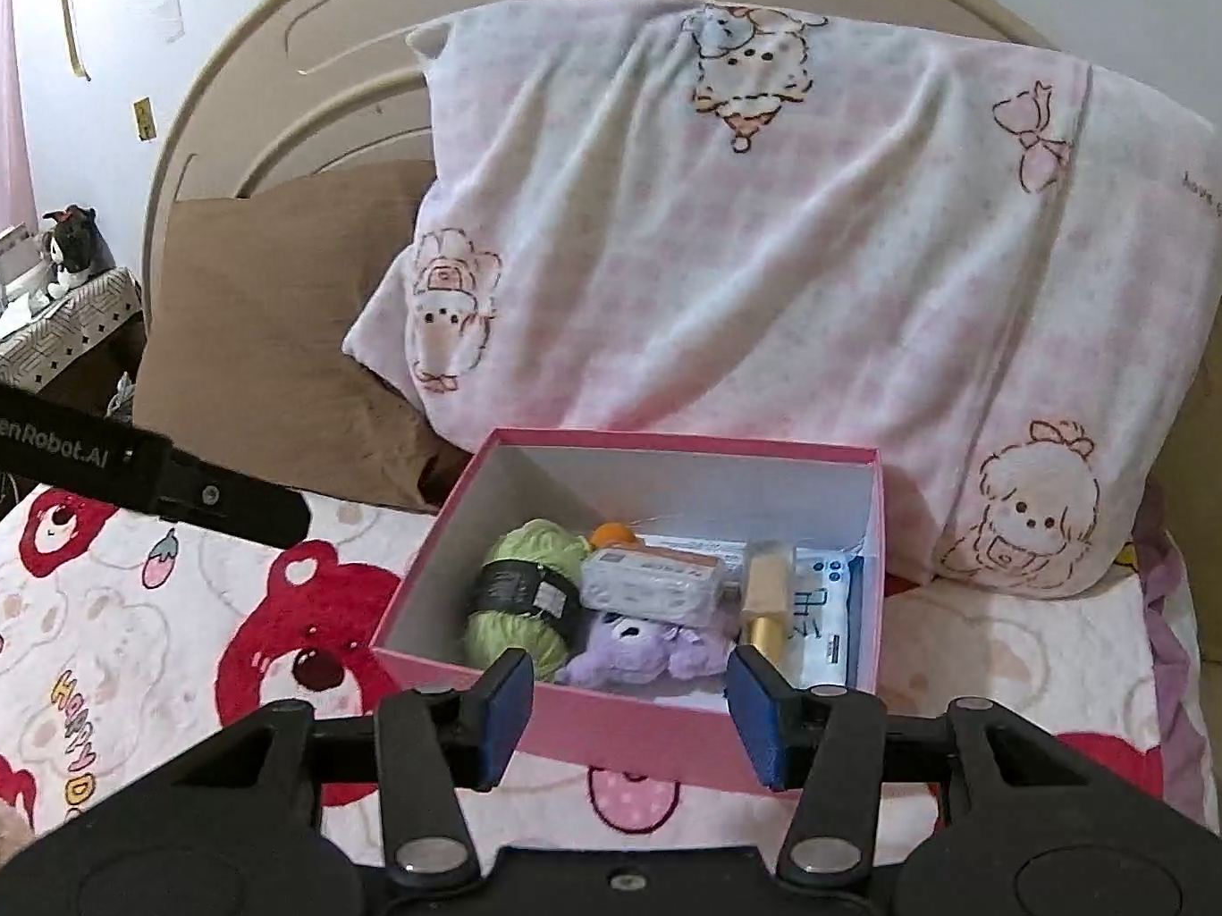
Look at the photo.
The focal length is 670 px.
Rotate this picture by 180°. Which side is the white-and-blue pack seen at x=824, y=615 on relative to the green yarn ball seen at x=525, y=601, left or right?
left

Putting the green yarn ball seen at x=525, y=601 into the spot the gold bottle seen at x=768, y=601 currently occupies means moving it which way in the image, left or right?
right

